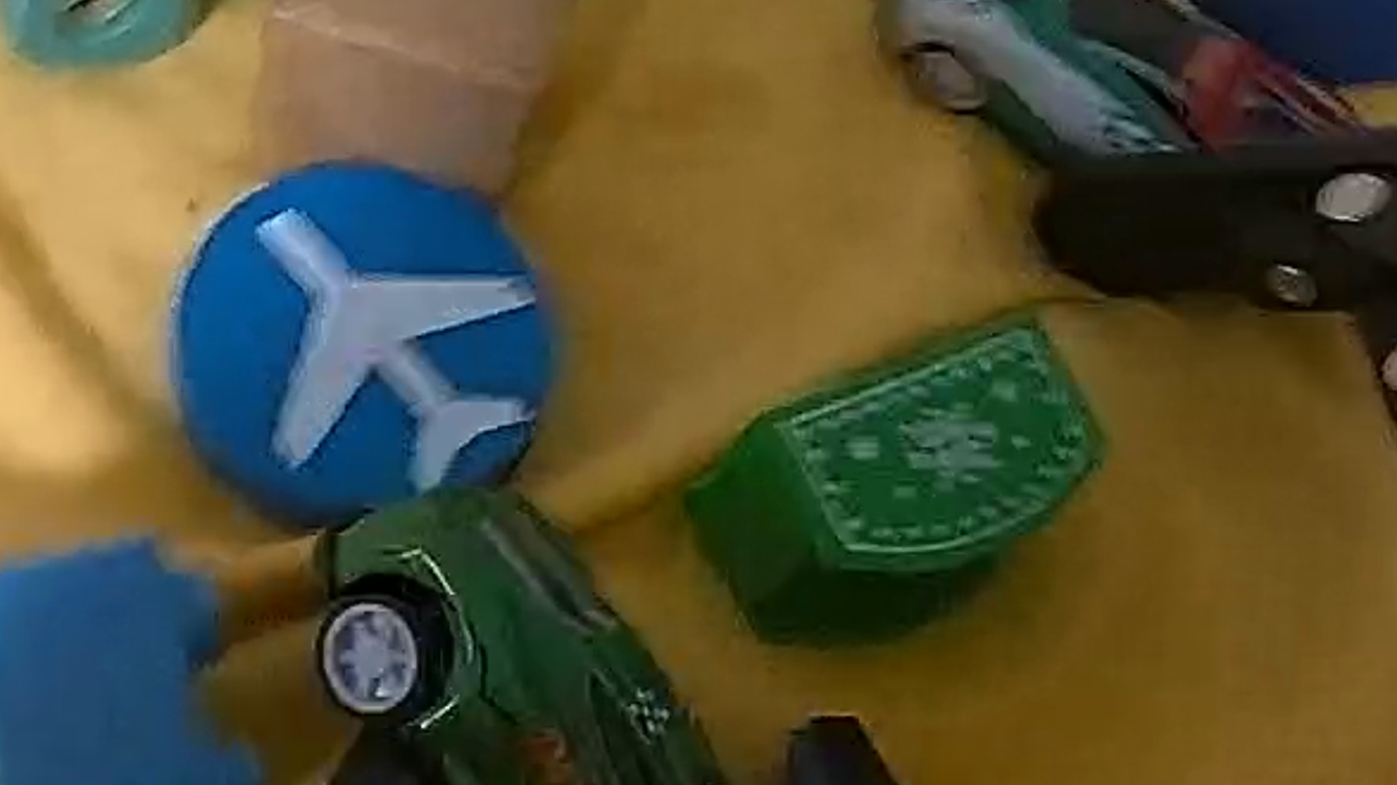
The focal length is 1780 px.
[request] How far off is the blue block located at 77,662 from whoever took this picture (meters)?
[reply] It's about 0.136 m away.
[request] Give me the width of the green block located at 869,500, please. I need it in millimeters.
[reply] Probably around 23 mm.
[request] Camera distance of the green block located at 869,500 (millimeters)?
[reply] 159 mm, roughly.
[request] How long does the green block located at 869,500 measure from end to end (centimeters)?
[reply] Roughly 3.9 cm at its longest.
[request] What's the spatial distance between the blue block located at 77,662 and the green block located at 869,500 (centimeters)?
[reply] It comes to 7.1 cm.
